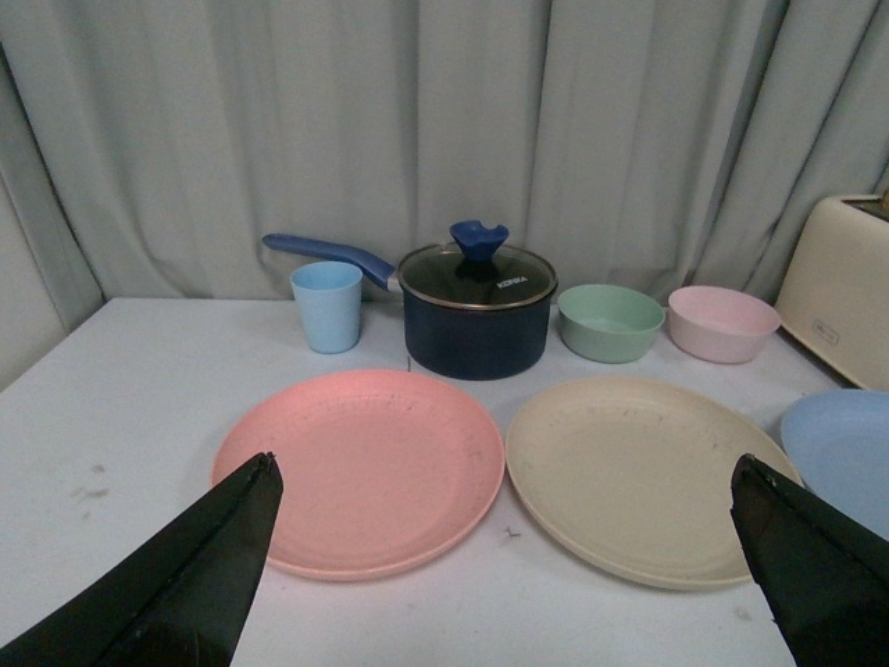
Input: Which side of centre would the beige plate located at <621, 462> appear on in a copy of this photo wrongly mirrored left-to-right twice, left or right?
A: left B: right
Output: B
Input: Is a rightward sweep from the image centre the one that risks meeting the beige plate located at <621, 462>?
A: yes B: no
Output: A
